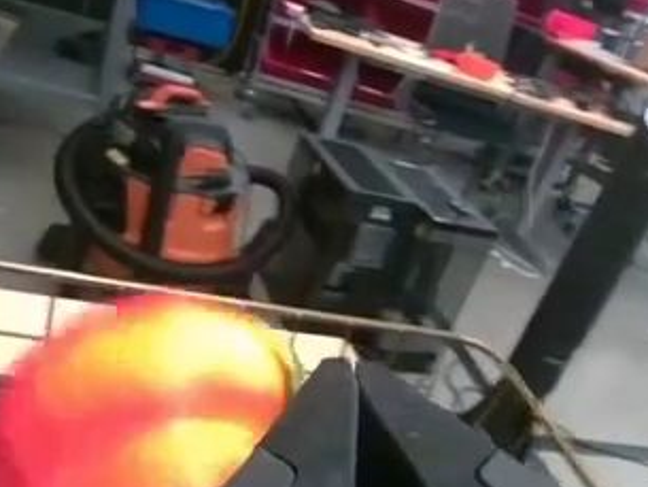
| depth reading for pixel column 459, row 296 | 2.16 meters |
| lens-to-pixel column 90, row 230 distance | 1.70 meters |
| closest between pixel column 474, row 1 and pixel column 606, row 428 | pixel column 606, row 428 |
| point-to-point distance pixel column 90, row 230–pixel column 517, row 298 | 1.90 meters |
